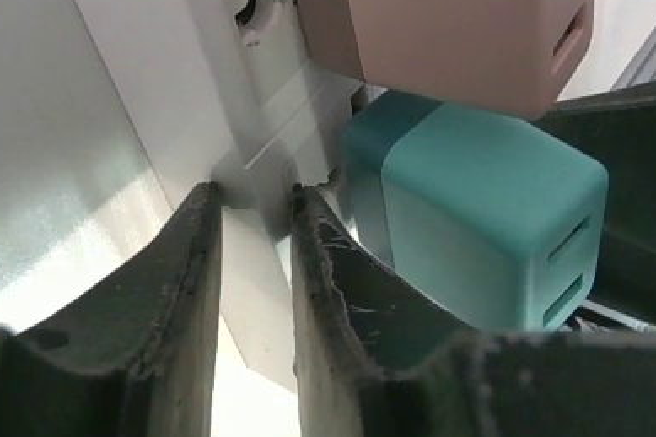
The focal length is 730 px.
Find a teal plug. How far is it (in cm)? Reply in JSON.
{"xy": [481, 198], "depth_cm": 12.7}
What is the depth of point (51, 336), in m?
0.075
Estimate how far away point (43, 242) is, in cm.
14.1
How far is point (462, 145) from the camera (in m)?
0.134
